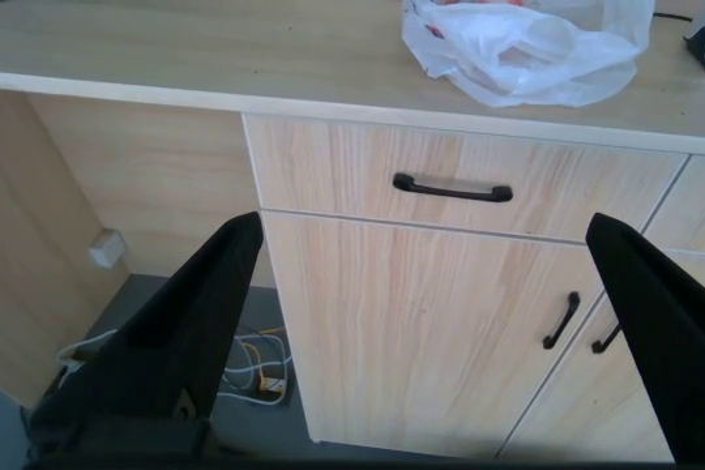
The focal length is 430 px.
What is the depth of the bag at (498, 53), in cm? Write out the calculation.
Actual span ≈ 21.0 cm
Edge pixels: (413, 53), (640, 53)
Span in pixels = 640 - 413 = 227 px
Depth = focal length × actual span / span in pixels = 430 × 21.0 / 227 = 39.8 cm
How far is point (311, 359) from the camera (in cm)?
74.8
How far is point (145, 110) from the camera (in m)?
0.961
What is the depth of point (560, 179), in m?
0.440
